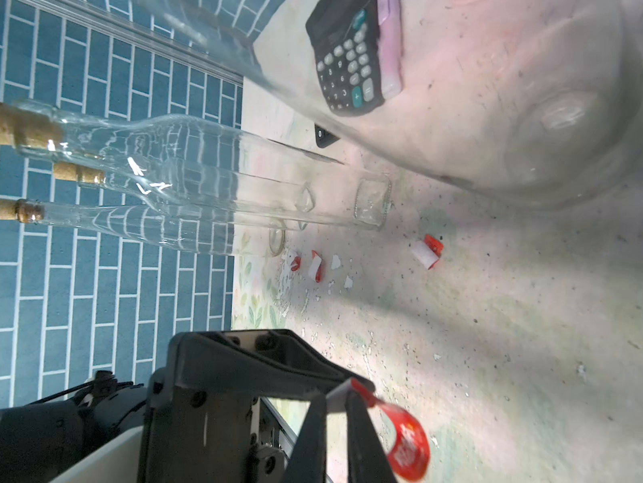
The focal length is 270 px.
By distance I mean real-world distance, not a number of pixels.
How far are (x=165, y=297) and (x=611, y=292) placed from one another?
807 mm

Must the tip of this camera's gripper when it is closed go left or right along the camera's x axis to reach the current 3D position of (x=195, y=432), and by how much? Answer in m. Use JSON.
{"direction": "left", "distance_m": 0.056}

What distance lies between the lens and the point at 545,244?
0.160m

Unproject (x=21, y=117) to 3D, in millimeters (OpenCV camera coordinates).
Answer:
(-157, -61, 150)

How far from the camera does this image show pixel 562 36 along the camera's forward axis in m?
0.162

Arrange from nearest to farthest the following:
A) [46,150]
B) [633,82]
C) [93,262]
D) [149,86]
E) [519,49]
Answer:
1. [633,82]
2. [46,150]
3. [519,49]
4. [93,262]
5. [149,86]

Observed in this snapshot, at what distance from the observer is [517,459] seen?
16.2 centimetres

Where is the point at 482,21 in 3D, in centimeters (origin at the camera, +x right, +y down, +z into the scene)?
(12.2, -15.5, 20.5)

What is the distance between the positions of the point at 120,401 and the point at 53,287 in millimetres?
645

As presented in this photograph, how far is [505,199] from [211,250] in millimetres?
701

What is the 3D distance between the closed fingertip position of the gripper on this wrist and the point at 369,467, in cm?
3.3

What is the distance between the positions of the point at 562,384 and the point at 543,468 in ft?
0.160

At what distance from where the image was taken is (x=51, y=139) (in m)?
0.157

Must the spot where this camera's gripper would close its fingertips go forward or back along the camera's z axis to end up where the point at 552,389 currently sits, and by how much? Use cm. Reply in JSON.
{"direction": "forward", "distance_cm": 5.7}

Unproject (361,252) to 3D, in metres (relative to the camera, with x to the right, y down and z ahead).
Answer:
(0.046, 0.012, 0.303)

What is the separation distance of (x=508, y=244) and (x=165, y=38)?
86.6 cm

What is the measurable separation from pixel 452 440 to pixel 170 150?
27.6 cm

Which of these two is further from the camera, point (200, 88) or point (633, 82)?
point (200, 88)

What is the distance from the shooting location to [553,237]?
6.17 inches

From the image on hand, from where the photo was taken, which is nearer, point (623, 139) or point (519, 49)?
point (623, 139)

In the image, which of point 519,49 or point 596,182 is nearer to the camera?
point 596,182

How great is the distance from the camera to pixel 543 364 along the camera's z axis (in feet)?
0.511

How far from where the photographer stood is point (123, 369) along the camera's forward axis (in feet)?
2.176

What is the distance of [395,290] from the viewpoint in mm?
257

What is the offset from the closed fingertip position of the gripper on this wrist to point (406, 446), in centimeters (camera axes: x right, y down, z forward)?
(2.5, 1.1, -0.4)

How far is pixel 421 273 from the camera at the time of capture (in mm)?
234

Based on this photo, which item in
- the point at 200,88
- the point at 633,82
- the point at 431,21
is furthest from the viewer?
the point at 200,88
